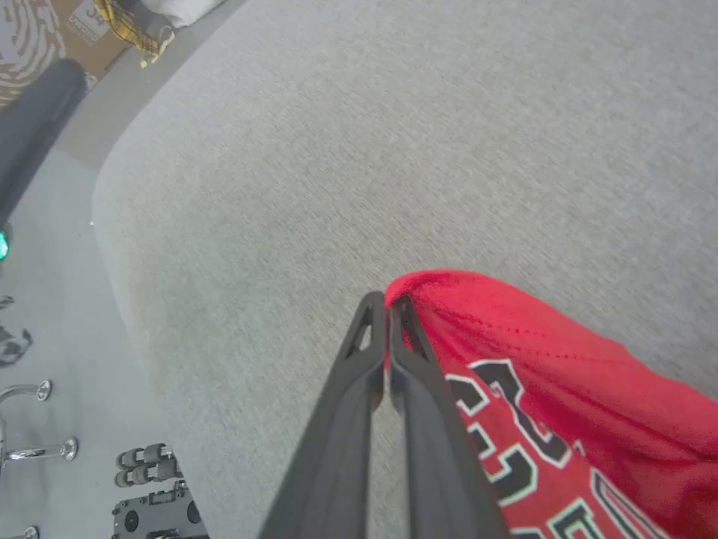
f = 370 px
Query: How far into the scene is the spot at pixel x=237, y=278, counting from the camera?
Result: Depth: 24.1 centimeters.
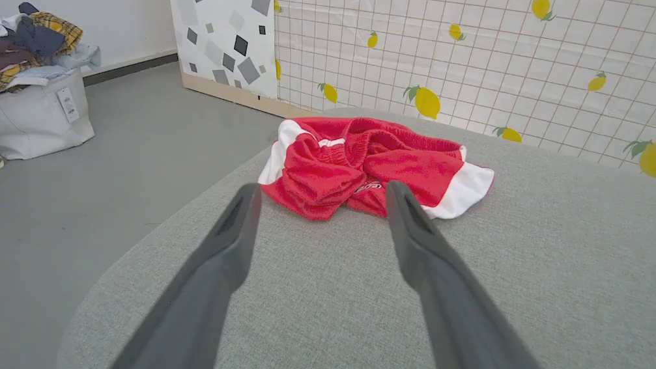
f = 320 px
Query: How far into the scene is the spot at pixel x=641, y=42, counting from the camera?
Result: Depth: 69.7 centimeters.
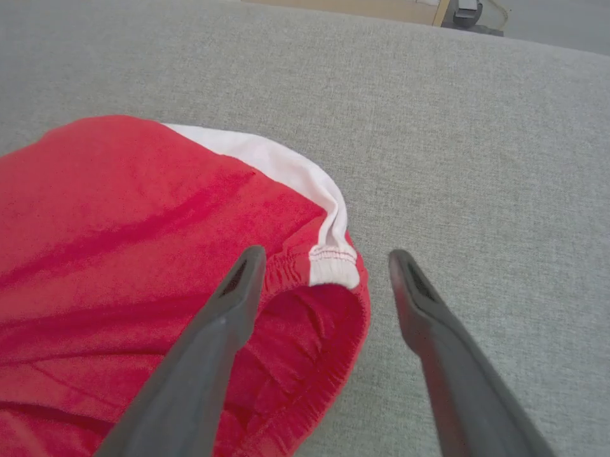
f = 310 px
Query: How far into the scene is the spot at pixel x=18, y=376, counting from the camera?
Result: Depth: 14.0 centimeters.
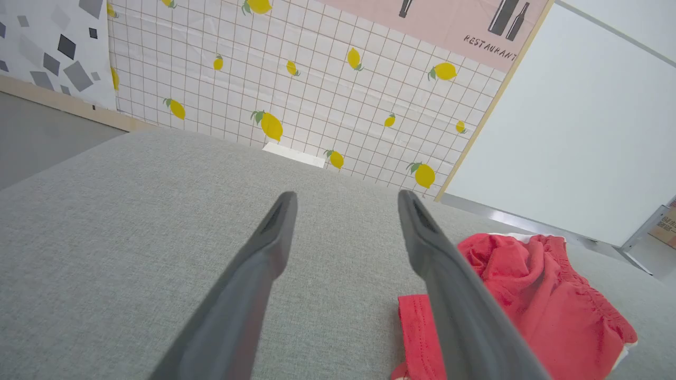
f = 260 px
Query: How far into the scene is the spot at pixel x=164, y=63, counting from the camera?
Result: Depth: 82.5 centimeters.
